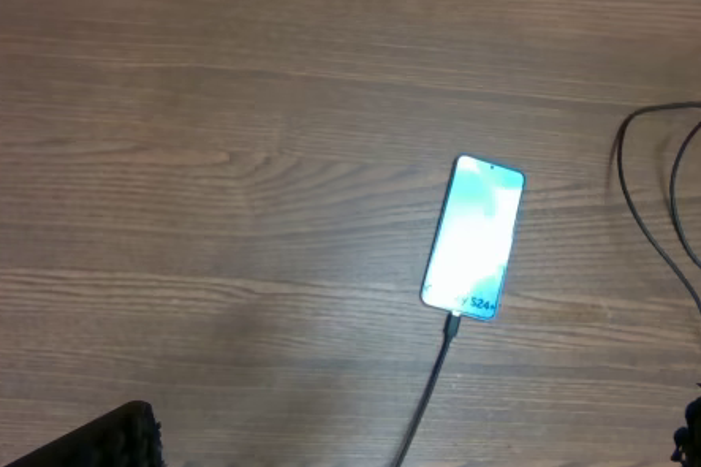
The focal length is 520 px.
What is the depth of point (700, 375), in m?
0.53
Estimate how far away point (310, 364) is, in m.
0.48
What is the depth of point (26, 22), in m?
0.49
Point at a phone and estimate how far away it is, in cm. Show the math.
Pixel: (464, 277)
Endpoints: (455, 313), (495, 164)
Apparent span = √((495 − 455)² + (313 − 164)²) = 154 px
Physical span ≈ 15.7 cm
Distance = focal length × physical span ÷ apparent span = 520 × 15.7 ÷ 154 = 53.0 cm
